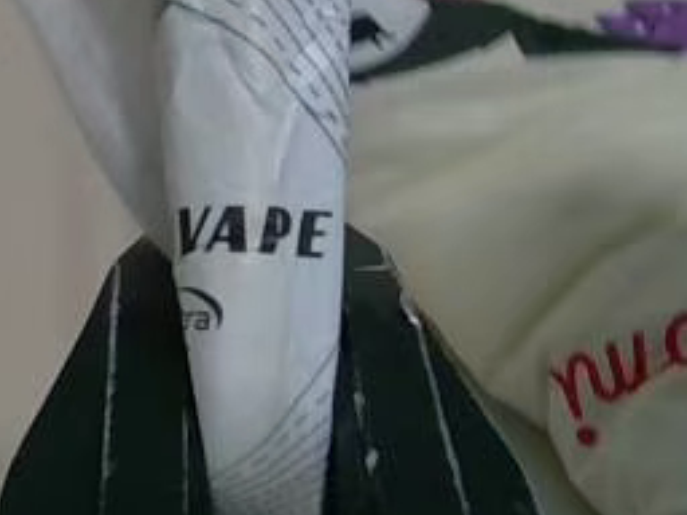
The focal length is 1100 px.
Question: Estimate the real-world distance between the spot at pixel 242,130 and the wrapper at 229,49. In mm, please. Return JSON.
Answer: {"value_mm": 7}

Question: Which is the far one, the spot at pixel 170,451 or the spot at pixel 586,460? Return JSON.
Answer: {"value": "spot at pixel 586,460"}

Question: From the camera, how far is the wrapper at 229,49? In mm, please. Return JSON.
Answer: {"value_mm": 83}

Question: camera to the spot at pixel 242,130 distance pls
In mm, please. Return JSON.
Answer: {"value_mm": 80}

Question: Give the 3D distance separating the spot at pixel 556,132 and the spot at pixel 570,411. In mm, please. Return JSON.
Answer: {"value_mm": 108}

